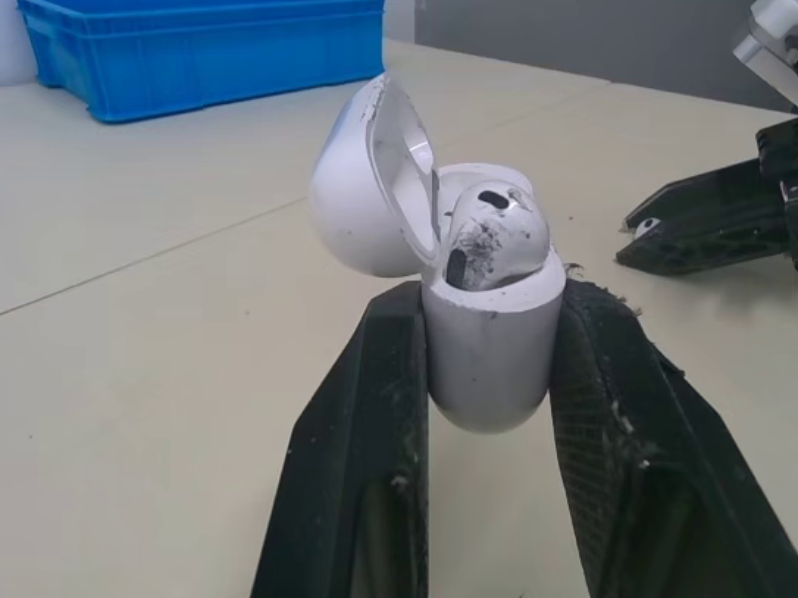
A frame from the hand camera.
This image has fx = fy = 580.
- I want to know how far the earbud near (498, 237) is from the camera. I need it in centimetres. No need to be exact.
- The earbud near (498, 237) sits about 8 centimetres away.
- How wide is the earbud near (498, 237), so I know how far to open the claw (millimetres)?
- Looks like 14 millimetres.
